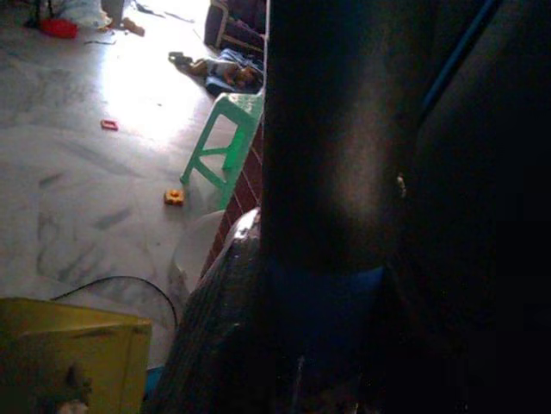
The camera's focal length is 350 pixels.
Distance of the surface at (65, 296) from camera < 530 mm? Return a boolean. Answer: false
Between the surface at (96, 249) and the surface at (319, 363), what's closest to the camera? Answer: It looks like the surface at (319, 363) is nearer.
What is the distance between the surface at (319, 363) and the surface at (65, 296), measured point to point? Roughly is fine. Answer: It's about 1045 mm.
